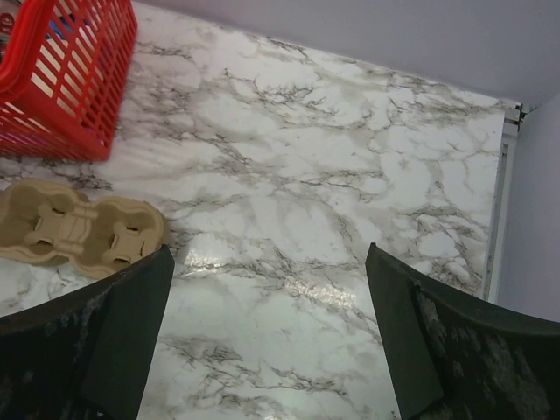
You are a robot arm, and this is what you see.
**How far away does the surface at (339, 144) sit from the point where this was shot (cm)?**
53.5

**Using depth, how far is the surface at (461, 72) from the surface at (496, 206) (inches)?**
8.6

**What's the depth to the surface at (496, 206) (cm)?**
52.2

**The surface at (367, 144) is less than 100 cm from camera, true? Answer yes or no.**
Yes

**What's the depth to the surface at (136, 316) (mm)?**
113

